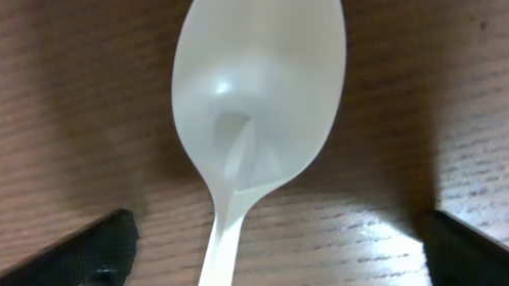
I'd like the distance from the camera to the white spoon at pixel (260, 63).
A. 41mm
B. 81mm
B. 81mm
In gripper terms, how much left/right and up/down until the tool tip points at the white spoon at pixel (260, 63)?
A. left 3mm; down 47mm
B. left 3mm; up 47mm
B. left 3mm; up 47mm
